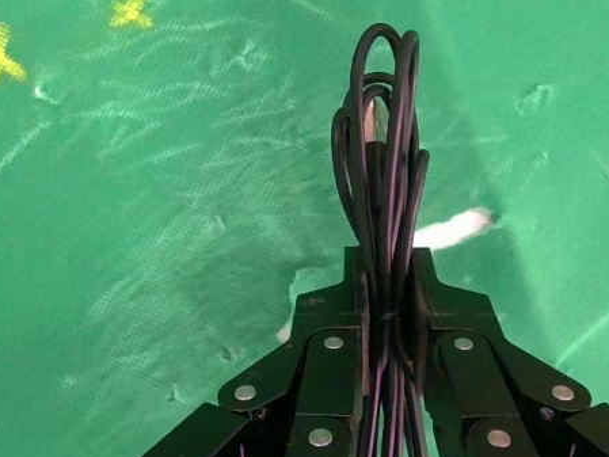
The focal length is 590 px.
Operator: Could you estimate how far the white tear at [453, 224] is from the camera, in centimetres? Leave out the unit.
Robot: 19.2
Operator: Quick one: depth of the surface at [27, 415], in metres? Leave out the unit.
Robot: 0.184
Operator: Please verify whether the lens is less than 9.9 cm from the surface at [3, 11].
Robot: Nope.
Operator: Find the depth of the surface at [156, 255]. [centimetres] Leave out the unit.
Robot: 19.0
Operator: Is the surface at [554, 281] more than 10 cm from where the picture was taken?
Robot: Yep.
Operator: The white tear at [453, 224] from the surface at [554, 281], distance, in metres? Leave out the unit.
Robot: 0.039
